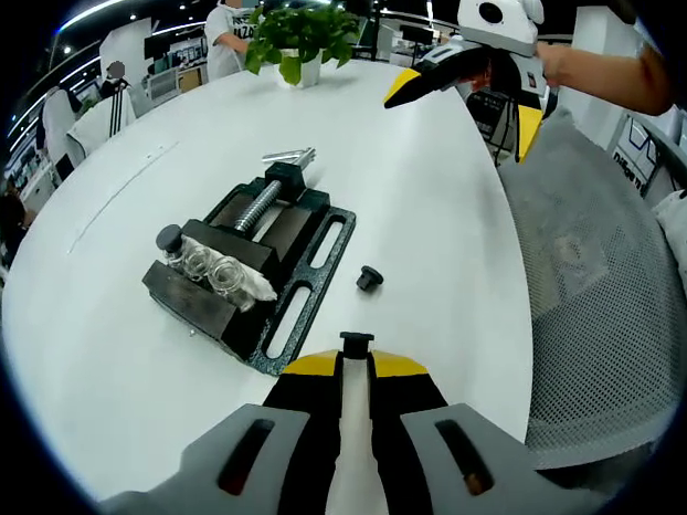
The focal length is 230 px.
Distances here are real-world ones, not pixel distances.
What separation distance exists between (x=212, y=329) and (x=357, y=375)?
9.0 centimetres

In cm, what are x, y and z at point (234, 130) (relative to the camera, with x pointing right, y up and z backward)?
(-20.0, 22.8, -34.6)

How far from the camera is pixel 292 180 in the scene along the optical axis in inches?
7.30

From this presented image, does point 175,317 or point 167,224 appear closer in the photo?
point 175,317

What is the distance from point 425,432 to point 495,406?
128 millimetres

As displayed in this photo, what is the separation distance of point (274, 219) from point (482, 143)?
46.9 centimetres

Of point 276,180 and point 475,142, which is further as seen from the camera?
point 475,142

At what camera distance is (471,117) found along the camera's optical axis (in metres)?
0.534

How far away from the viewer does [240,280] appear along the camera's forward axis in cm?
11.6

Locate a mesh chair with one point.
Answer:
(608, 281)

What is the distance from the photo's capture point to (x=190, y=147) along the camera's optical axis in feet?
1.026

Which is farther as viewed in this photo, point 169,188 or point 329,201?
point 169,188

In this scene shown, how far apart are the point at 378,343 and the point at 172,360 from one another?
151 mm

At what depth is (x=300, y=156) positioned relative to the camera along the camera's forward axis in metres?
0.212

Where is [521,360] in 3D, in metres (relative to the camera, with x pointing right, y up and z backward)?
(0.146, -0.087, -0.137)

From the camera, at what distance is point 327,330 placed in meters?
0.152

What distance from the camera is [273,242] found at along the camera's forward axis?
0.162 m

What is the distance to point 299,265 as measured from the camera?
0.173 m
